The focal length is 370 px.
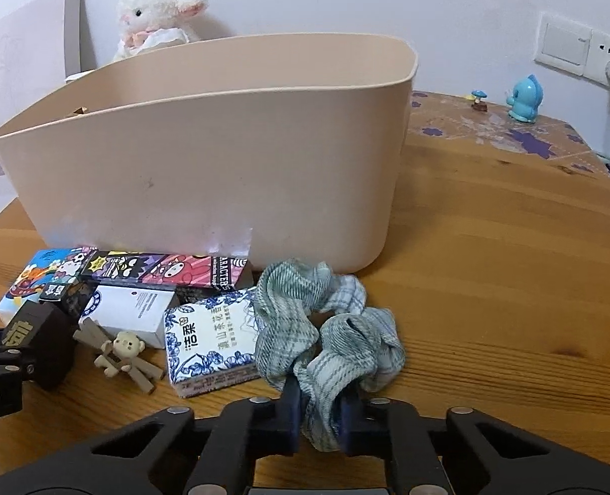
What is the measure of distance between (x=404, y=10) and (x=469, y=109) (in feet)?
0.598

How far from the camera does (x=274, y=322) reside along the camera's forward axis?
0.137m

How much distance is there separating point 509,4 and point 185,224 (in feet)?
1.831

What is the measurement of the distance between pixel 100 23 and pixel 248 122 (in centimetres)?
68.9

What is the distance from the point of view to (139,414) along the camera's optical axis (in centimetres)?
16.3

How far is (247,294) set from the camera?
0.193 m

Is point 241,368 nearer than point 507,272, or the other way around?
point 241,368

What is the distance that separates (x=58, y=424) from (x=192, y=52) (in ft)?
1.097

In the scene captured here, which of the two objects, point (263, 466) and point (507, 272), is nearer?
point (263, 466)

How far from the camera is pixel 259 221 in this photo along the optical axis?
0.194m

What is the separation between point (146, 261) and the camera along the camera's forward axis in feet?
0.712

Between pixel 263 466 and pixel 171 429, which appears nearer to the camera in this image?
pixel 171 429

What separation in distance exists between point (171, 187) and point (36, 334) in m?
0.110

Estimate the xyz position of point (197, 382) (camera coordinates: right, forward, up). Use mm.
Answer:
(-51, 161, -62)

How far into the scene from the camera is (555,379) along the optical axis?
161 millimetres

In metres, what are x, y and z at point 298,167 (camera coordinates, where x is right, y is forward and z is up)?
(-0.003, 0.168, 0.036)

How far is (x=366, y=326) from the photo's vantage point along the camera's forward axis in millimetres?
140

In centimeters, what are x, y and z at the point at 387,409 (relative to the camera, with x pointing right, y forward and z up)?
(2.1, 8.9, -4.2)

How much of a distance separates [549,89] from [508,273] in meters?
0.454

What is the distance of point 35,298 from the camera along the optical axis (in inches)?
7.93

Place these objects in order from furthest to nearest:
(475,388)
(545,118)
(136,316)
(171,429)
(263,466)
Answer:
(545,118) → (136,316) → (475,388) → (263,466) → (171,429)

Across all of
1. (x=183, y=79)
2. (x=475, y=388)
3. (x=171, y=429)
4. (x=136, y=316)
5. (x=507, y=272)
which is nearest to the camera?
(x=171, y=429)

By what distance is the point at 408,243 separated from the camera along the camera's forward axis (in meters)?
0.252
